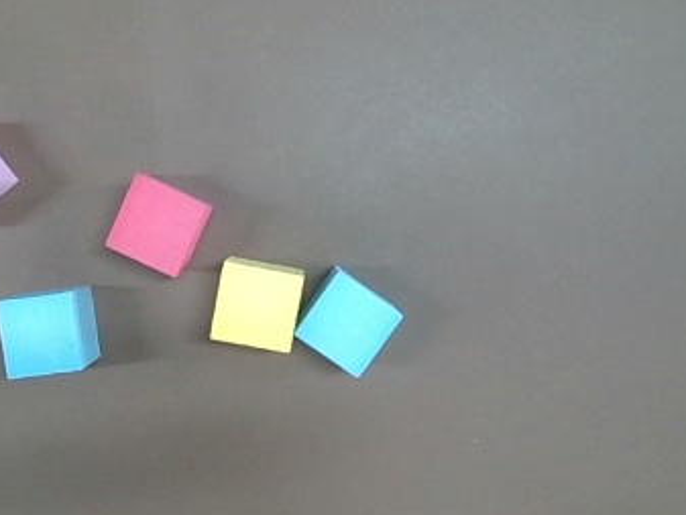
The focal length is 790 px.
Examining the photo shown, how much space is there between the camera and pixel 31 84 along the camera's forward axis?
2.061 ft

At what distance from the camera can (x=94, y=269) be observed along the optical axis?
0.643m

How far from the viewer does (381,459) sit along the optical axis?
0.664 metres

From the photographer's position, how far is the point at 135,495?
65.7 cm

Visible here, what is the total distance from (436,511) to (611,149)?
334 mm

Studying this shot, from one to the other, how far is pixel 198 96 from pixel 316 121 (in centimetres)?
9.7

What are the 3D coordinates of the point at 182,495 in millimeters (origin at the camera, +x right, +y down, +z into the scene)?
(-138, 204, 659)

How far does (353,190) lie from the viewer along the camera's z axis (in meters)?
0.647

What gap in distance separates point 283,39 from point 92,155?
181 millimetres

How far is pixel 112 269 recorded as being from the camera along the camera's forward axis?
2.110 ft

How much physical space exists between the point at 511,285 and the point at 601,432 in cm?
14.8

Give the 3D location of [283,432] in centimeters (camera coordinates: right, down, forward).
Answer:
(-5.0, 14.8, 65.9)

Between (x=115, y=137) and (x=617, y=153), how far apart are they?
408 mm

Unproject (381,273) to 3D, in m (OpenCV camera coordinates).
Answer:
(0.031, 0.014, 0.653)

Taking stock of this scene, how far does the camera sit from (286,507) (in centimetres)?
66.4

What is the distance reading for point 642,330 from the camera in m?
0.666

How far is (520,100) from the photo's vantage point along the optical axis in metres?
0.647

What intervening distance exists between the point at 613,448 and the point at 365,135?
337mm
